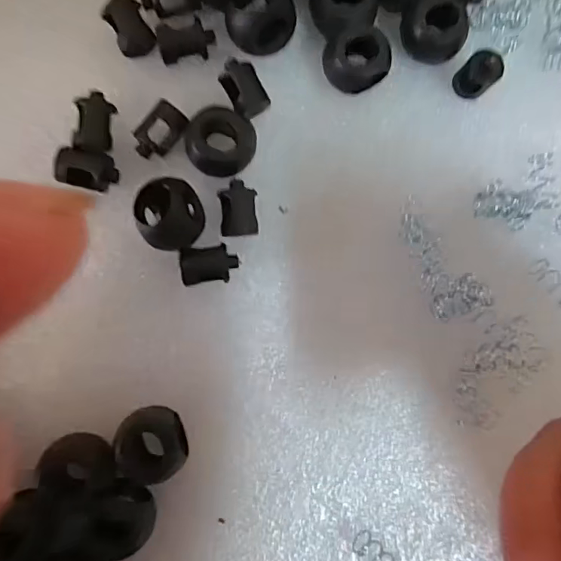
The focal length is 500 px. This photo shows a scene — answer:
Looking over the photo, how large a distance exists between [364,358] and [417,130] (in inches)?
2.56

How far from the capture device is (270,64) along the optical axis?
5.23 inches

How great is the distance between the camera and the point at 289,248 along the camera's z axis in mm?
137

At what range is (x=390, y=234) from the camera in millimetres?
134

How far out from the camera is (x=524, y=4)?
136mm

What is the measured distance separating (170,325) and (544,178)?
111mm

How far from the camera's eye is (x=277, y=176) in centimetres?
13.5

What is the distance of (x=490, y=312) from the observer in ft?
0.438

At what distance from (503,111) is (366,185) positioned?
0.047 meters

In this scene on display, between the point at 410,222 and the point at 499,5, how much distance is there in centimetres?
6.9

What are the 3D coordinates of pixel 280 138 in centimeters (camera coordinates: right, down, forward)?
(0.0, -3.9, 13.4)

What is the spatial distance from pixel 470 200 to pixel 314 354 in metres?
0.061

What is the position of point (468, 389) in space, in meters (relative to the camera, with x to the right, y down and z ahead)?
(0.051, 0.030, 0.134)

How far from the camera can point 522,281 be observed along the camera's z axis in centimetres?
13.5

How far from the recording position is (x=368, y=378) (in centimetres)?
13.9

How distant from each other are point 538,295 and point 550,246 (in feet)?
0.047

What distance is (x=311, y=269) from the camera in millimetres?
137

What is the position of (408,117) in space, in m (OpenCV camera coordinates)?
(0.035, -0.045, 0.134)
